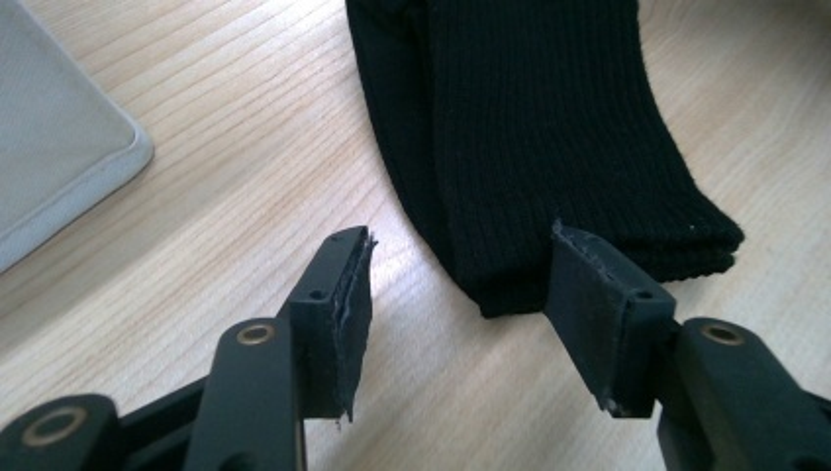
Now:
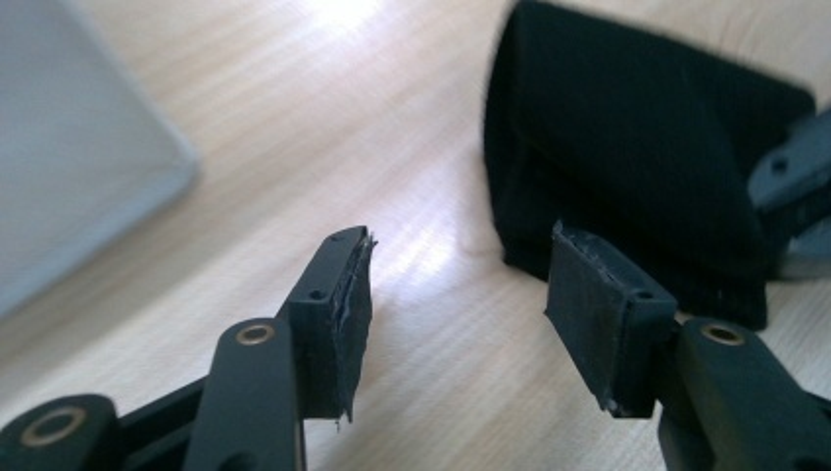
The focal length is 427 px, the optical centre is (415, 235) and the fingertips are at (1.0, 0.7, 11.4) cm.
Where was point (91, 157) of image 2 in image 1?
[40, 139]
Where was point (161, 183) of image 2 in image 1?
[118, 166]
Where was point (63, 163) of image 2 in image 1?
[12, 144]
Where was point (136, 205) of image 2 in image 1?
[92, 187]
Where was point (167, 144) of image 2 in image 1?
[122, 129]
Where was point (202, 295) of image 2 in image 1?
[162, 269]
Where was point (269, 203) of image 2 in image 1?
[224, 180]
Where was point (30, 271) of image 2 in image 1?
out of view
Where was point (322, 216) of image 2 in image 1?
[277, 191]
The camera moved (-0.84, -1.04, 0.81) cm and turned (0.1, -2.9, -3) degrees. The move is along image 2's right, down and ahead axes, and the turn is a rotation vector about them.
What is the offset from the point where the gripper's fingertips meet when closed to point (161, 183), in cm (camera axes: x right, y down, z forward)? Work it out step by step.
Match in image 1: (118, 166)
Lens distortion: small
With the camera's turn undone = (118, 166) rotated by (-0.1, 2.9, 3) degrees = (153, 155)
Disparity in y = 155 − 183 = -28 px
Pixels from centre = 155 − 235 = -80 px
Depth = (focal length × move down − pixels from centre × move ahead) / disparity = (427 × (-1.04) − (-80) × 0.81) / (-28) = (-444.08 − (-64.8)) / (-28) = -379.28 / (-28) = 13.5 cm
Right of the camera = (x − centre x) × depth / focal length = (161 − 415) × 13.5 / 427 = -8.0 cm
Down from the camera = (y − centre y) × depth / focal length = (183 − 235) × 13.5 / 427 = -1.6 cm
Offset = (right, down, depth) − fingertips = (-8.0, -1.6, 13.5) − (1.0, 0.7, 11.4) = (-9.0, -2.3, 2.1) cm
Between the fingers? no
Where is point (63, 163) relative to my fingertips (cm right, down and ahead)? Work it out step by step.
Match in image 1: (12, 144)
Lens distortion: small
With the camera's turn undone = (12, 144) rotated by (-0.1, 2.9, 3) degrees = (56, 129)
Disparity in y = 129 − 163 = -34 px
Pixels from centre = 129 − 235 = -106 px
Depth = (focal length × move down − pixels from centre × move ahead) / disparity = (427 × (-1.04) − (-106) × 0.81) / (-34) = (-444.08 − (-85.86)) / (-34) = -358.22 / (-34) = 10.5 cm
Right of the camera = (x − centre x) × depth / focal length = (63 − 415) × 10.5 / 427 = -8.7 cm
Down from the camera = (y − centre y) × depth / focal length = (163 − 235) × 10.5 / 427 = -1.8 cm
Offset = (right, down, depth) − fingertips = (-8.7, -1.8, 10.5) − (1.0, 0.7, 11.4) = (-9.7, -2.5, -0.9) cm
Between the fingers? no
